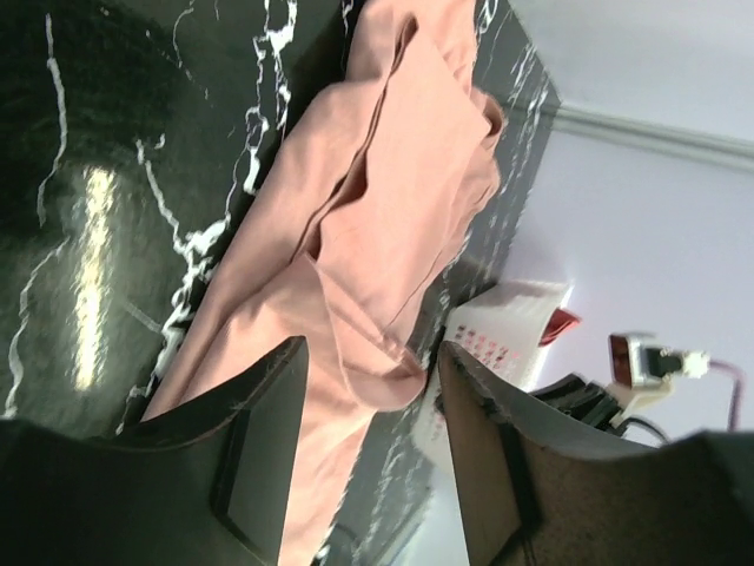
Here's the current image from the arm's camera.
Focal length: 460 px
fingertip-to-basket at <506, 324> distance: 36.6 cm
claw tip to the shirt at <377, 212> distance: 13.3 cm
